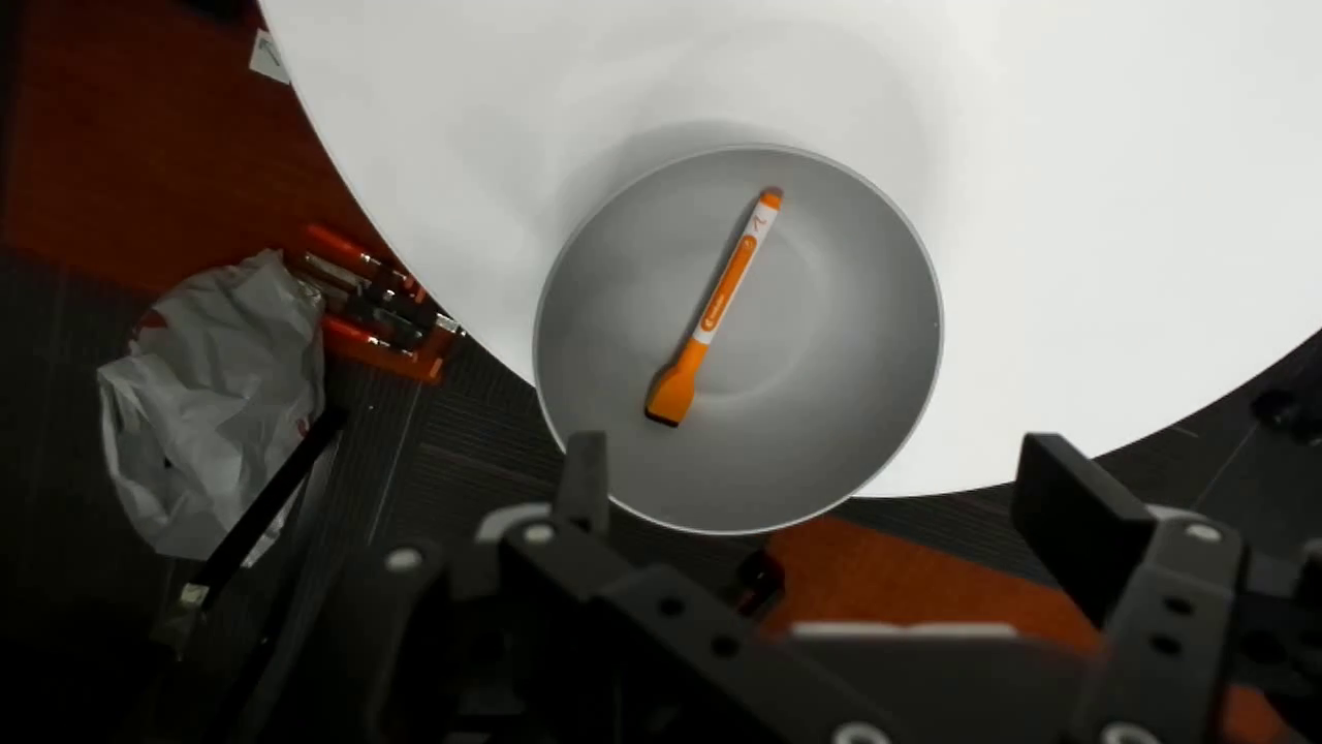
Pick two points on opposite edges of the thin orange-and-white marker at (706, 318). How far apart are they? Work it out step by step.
Real span ≈ 11.8 cm
Edge pixels: (659, 422), (767, 189)
Apparent span = √((767 − 659)² + (422 − 189)²) = 257 px
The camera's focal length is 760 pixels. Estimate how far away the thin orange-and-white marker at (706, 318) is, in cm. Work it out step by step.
Depth = focal length × real span ÷ apparent span = 760 × 11.8 ÷ 257 = 34.9 cm
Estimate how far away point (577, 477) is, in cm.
13.4
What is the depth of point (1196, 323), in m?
0.393
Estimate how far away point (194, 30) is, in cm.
98.9
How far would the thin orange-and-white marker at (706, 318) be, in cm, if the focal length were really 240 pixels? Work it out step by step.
Depth = focal length × real span ÷ apparent span = 240 × 11.8 ÷ 257 = 11.0 cm
